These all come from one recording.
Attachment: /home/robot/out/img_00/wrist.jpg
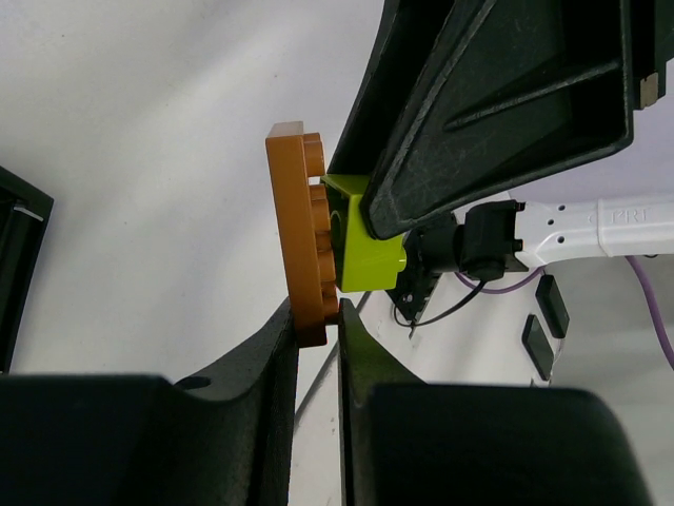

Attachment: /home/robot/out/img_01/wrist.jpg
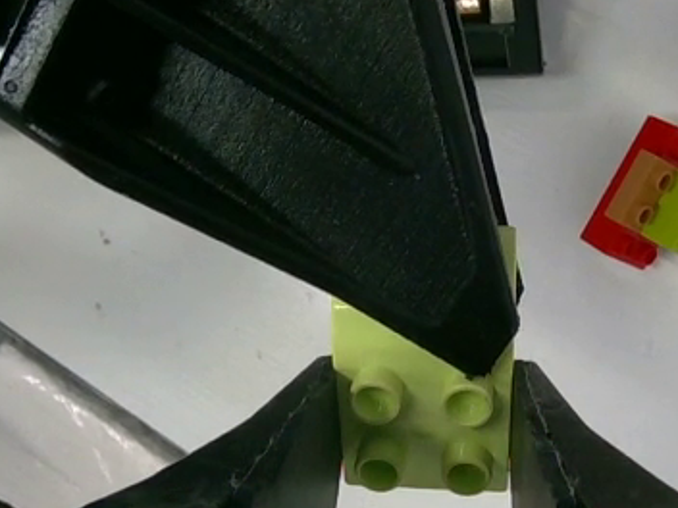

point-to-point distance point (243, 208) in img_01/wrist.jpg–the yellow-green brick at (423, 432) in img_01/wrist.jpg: 2 inches
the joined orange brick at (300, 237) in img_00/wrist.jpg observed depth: 4 inches
